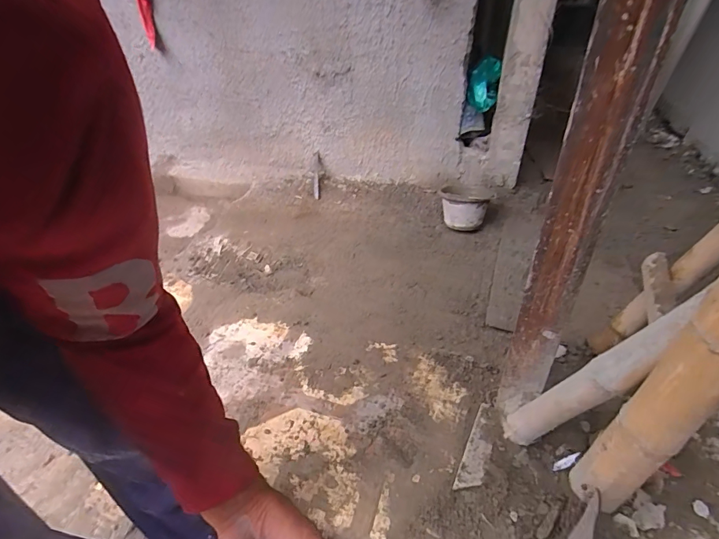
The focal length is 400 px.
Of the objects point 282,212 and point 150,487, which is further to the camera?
point 282,212

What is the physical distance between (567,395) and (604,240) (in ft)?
3.015

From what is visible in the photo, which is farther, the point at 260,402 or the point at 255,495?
the point at 260,402

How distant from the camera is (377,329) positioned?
1.297m

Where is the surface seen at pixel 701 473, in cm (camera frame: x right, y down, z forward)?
(77.2, 46.1, 89.7)

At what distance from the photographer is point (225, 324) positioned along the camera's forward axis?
52.55 inches

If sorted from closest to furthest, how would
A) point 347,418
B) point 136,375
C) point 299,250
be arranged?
1. point 136,375
2. point 347,418
3. point 299,250

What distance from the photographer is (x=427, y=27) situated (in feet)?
4.805

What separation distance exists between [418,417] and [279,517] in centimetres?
74.3

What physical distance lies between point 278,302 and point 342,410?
502mm

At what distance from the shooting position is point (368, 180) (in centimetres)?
196.4

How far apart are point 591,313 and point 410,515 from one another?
0.863 metres

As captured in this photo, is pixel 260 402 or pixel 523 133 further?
pixel 523 133

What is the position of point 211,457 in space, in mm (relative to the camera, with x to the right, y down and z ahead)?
(-144, 183, 387)

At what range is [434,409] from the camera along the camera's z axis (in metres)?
1.081

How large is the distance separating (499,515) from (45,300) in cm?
92.9

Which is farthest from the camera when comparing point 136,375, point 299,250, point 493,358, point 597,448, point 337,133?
point 337,133

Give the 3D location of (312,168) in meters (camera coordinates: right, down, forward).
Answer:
(-0.242, -0.518, 2.043)

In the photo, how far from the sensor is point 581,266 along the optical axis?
2.390 feet

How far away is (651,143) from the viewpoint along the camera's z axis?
6.808 feet

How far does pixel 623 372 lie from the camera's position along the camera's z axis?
0.702 metres

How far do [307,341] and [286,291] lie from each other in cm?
27.7

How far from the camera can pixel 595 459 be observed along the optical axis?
2.540 ft
